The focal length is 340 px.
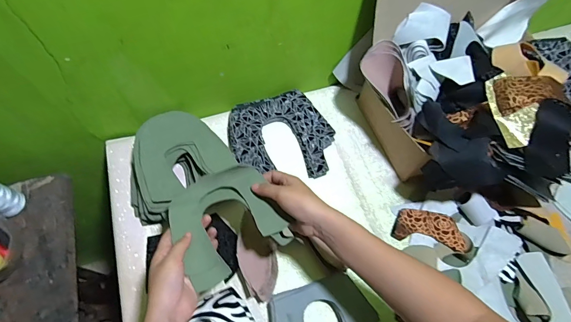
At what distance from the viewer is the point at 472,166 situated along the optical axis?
1.659 feet

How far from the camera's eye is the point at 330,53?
0.628 m

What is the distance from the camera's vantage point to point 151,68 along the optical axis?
0.533 meters

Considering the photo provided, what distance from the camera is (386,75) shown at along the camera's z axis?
581 millimetres

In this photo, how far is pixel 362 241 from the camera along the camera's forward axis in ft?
1.335

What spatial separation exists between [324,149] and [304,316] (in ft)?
0.954

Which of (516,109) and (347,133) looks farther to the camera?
(347,133)

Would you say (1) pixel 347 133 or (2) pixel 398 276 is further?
(1) pixel 347 133

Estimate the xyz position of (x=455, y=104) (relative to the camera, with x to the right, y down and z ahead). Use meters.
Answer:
(0.281, -0.093, 0.556)

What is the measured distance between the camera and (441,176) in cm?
51.4

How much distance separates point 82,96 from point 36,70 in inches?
2.99

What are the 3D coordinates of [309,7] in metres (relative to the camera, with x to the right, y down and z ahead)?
(0.037, -0.239, 0.525)

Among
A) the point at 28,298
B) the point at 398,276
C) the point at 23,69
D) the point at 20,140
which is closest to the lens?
the point at 398,276

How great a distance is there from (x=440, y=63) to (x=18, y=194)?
0.757m

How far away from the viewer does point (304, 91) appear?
696 mm

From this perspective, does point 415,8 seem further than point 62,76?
Yes

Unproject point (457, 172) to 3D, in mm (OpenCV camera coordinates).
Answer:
(259, 17, 505)

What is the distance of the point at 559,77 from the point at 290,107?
44.8 cm

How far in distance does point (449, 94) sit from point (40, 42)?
606 millimetres

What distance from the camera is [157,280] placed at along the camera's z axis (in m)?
0.389

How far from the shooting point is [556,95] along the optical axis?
500mm

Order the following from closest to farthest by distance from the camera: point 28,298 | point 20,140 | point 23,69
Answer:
point 23,69
point 28,298
point 20,140

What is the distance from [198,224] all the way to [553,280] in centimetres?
55.3
